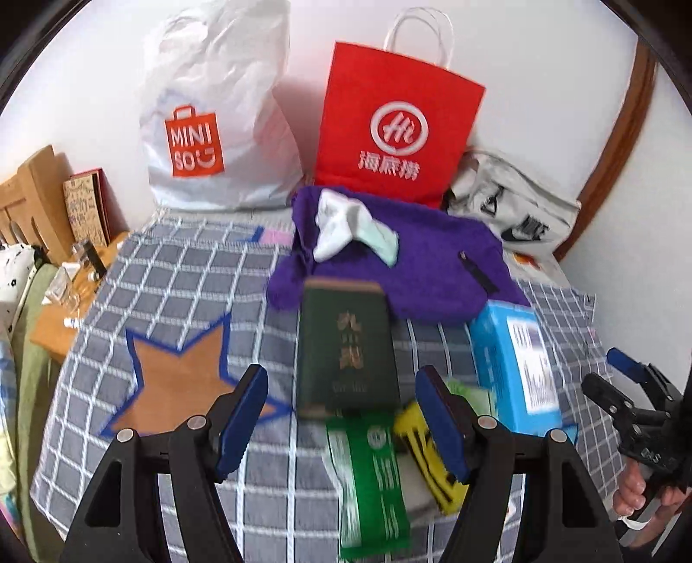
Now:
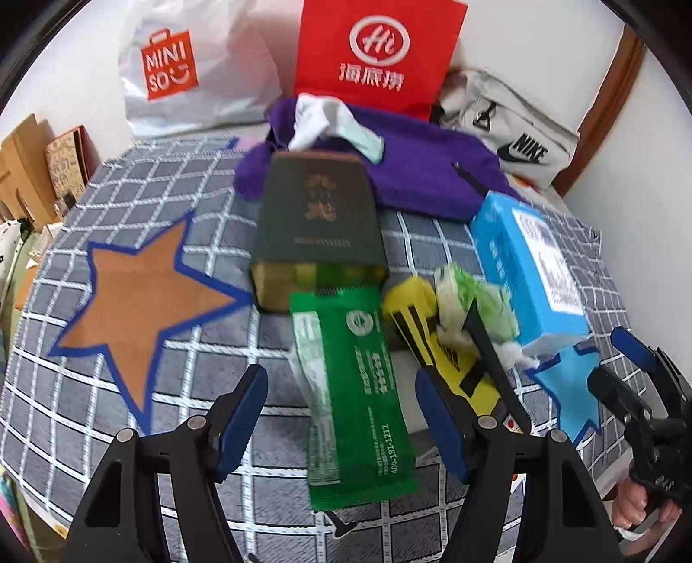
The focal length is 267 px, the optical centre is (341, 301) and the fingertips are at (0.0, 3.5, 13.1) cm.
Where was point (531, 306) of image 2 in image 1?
[511, 413]
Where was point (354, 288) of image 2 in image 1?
[372, 412]
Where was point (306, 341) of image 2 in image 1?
[338, 452]
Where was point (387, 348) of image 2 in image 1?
[395, 455]
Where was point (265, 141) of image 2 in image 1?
[292, 248]
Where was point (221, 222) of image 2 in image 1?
[258, 336]
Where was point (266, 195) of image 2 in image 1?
[302, 330]
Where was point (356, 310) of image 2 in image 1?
[373, 427]
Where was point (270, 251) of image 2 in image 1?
[314, 396]
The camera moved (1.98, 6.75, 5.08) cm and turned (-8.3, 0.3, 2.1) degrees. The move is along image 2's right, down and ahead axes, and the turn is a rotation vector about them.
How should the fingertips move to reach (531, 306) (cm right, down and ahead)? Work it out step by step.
Match in image 1: (511, 413)
Lens distortion: too large to triangulate
Depth ≈ 17.1 cm
Right of the camera ≈ 14.9 cm
Down from the camera ≈ 0.4 cm
From the fingertips = (right, down, depth) - fingertips = (14.9, 0.4, 17.1) - (0.0, 3.5, 13.1) = (14.9, -3.1, 4.0) cm
If I closed now, would that point be between the fingertips? no
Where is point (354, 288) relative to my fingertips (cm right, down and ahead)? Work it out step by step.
Match in image 1: (372, 412)
Lens distortion: too large to triangulate
Depth ≈ 15.9 cm
Right of the camera = (x - centre x) × depth / focal length = (354 - 341) × 15.9 / 267 = 0.8 cm
Down from the camera = (y - centre y) × depth / focal length = (288 - 301) × 15.9 / 267 = -0.8 cm
From the fingertips = (right, down, depth) - fingertips = (0.8, -0.8, 15.9) - (0.0, 3.5, 13.1) = (0.8, -4.3, 2.8) cm
If I closed now, would that point be between the fingertips? no
